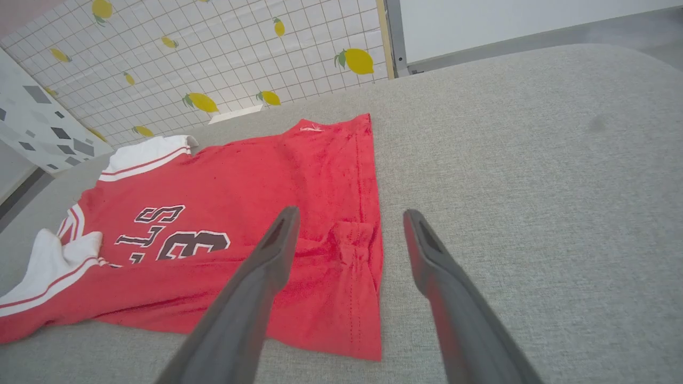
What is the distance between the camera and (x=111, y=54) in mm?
829

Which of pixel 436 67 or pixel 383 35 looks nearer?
pixel 383 35

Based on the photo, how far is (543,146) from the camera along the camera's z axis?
0.221m

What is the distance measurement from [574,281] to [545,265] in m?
0.017

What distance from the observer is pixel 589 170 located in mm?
197

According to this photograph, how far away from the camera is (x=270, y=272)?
0.078 m

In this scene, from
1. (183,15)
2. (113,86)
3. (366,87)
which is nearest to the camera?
(366,87)

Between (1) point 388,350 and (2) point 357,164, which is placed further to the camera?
(2) point 357,164

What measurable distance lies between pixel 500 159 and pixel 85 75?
4.261ft

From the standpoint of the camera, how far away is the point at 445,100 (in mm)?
302

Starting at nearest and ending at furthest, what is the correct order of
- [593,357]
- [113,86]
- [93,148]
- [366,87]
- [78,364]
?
1. [593,357]
2. [78,364]
3. [366,87]
4. [113,86]
5. [93,148]

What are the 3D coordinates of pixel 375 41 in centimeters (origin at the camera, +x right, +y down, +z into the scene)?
(9.5, -44.3, 77.4)

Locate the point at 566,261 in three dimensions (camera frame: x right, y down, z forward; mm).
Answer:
(141, 44, 164)

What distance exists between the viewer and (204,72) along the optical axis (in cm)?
86.9

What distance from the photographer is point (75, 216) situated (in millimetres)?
347

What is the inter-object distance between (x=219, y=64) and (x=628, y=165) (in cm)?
98.4

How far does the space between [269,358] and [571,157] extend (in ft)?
0.905

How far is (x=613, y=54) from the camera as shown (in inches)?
11.63

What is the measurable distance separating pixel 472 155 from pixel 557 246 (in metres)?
0.097

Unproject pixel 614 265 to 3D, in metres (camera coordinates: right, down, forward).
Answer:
(0.166, 0.045, 0.155)

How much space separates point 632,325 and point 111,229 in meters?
0.473

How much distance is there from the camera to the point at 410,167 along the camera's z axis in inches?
9.63
